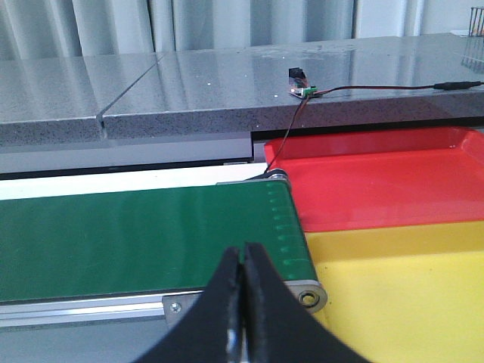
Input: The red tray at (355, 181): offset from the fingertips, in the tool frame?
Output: 6.2 in right, then 4.9 in down, then 15.4 in forward
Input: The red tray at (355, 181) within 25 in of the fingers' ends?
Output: yep
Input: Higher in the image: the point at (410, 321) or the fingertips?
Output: the fingertips
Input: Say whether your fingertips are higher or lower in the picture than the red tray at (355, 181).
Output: lower
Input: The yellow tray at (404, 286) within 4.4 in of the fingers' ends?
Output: nope
